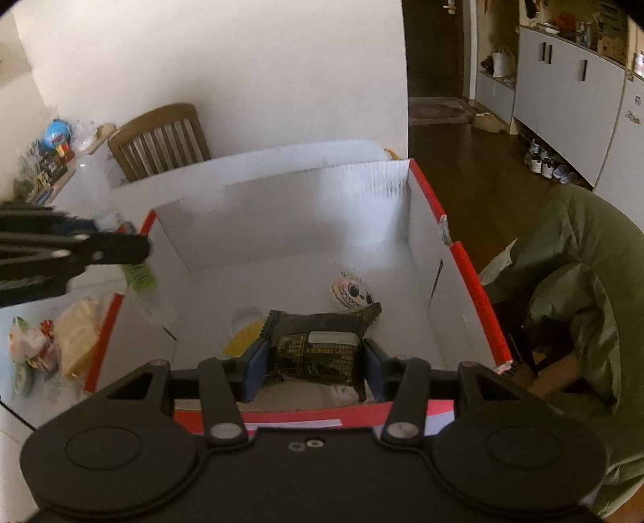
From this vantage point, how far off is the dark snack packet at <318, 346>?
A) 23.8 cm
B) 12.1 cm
B
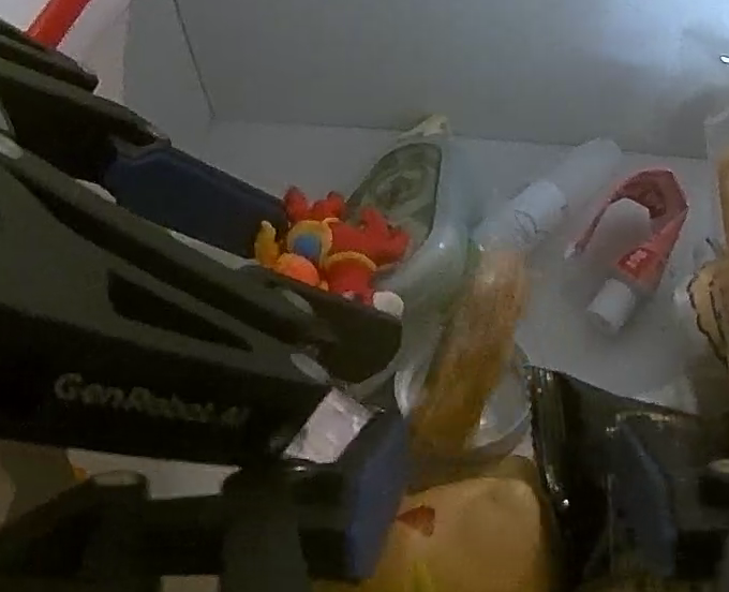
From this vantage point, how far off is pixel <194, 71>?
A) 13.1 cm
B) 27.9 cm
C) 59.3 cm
B
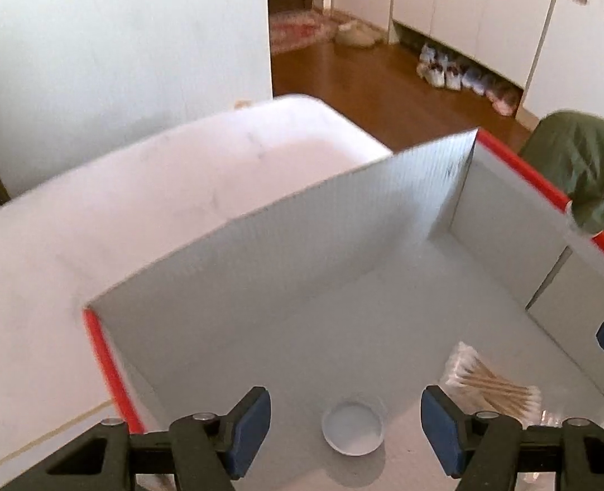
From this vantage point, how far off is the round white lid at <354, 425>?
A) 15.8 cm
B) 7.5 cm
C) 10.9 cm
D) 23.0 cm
D
